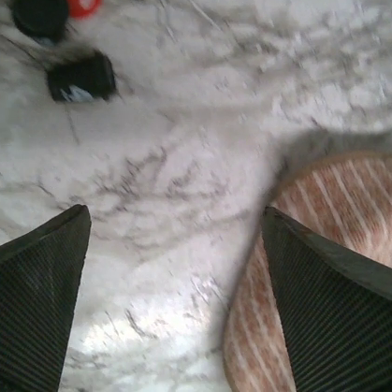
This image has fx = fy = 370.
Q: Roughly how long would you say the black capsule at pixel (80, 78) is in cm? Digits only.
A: 4.5
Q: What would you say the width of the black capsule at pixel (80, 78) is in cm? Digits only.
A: 2.8
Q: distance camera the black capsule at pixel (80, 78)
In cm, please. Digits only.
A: 24.4
